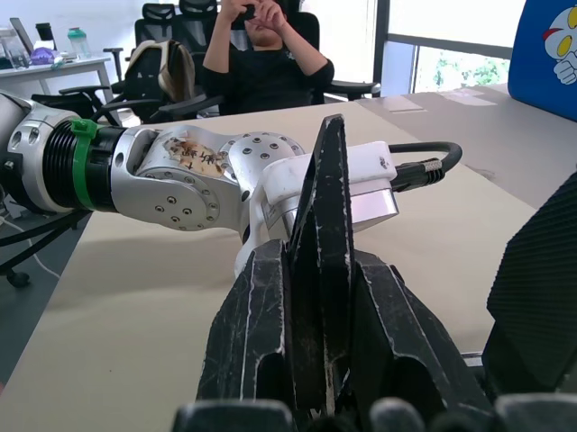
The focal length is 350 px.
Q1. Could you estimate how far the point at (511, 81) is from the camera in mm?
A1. Roughly 607 mm.

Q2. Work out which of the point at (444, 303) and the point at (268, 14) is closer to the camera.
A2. The point at (444, 303) sits closer.

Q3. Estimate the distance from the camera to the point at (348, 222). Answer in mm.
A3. About 79 mm from the camera.

